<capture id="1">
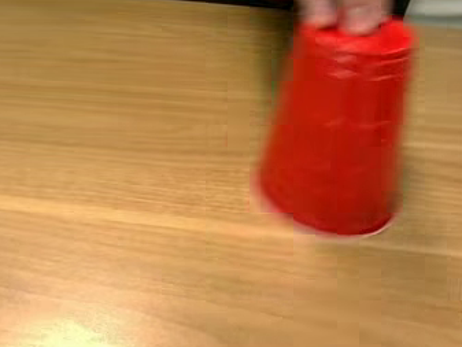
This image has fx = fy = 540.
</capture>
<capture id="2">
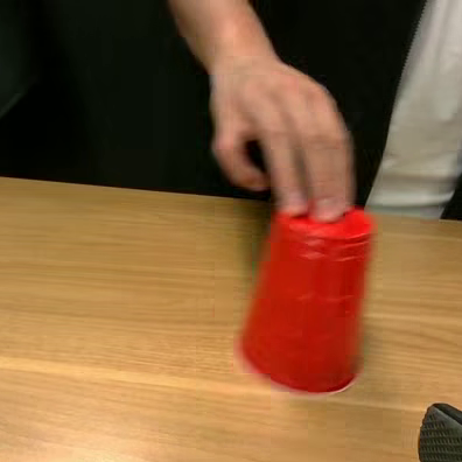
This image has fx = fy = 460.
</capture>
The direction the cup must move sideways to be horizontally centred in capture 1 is left.
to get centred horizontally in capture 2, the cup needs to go left.
